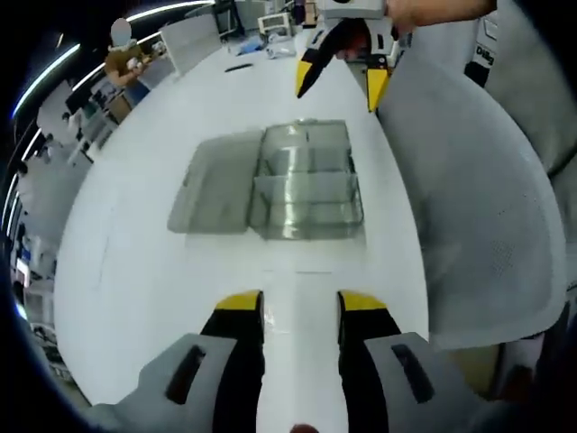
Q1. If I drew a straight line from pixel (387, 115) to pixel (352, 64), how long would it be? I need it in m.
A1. 3.044 meters

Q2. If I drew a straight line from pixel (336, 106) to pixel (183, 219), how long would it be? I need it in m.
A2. 0.350 meters

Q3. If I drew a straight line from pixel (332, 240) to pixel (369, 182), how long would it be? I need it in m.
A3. 0.100 meters

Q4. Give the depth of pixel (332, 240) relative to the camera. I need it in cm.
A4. 21.9 centimeters

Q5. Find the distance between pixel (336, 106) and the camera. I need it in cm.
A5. 35.1 centimeters

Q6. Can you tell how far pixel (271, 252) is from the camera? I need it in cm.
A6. 22.1 centimeters

